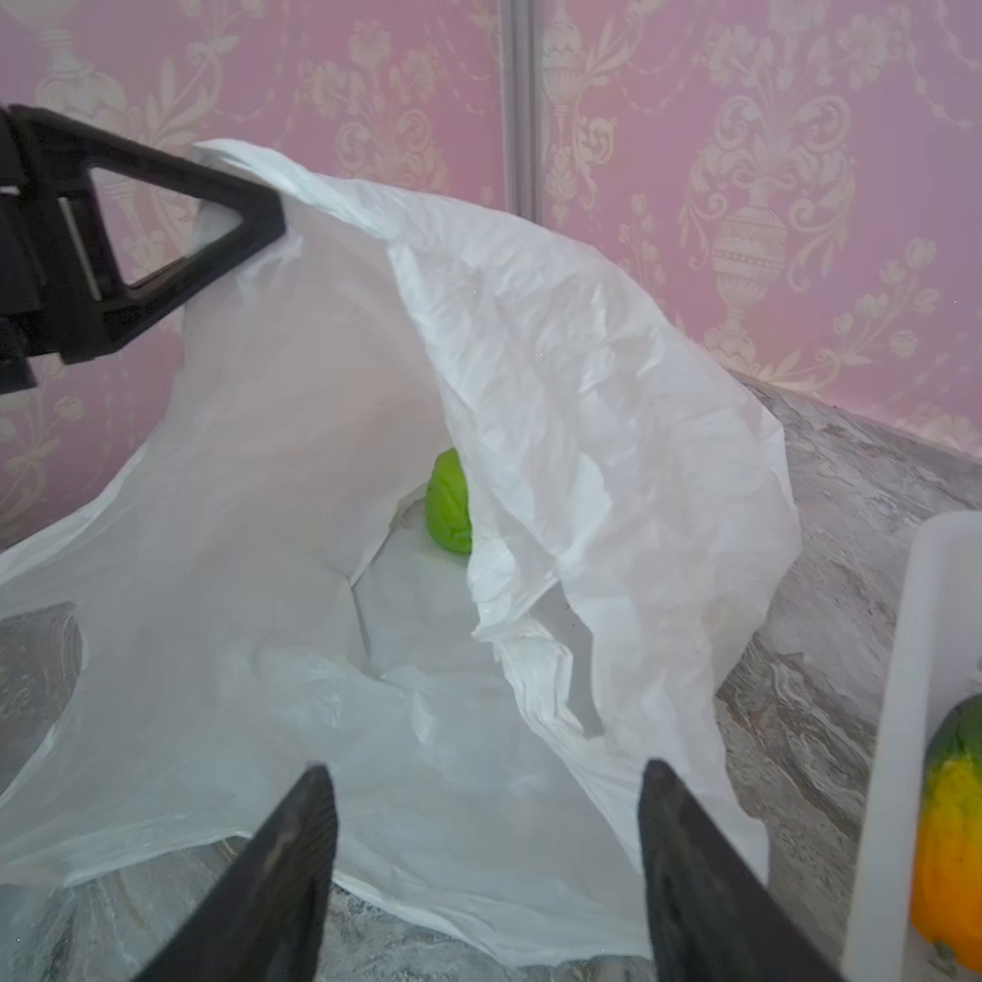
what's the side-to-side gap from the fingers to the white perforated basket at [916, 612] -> About 19.7cm to the right, I think.
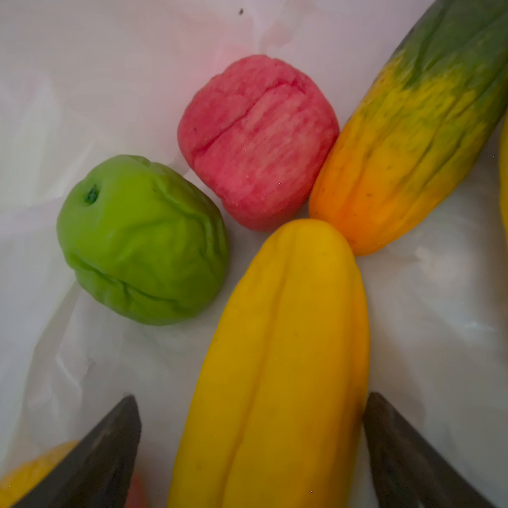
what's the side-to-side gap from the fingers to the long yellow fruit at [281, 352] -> About 1.0cm to the right, I think.
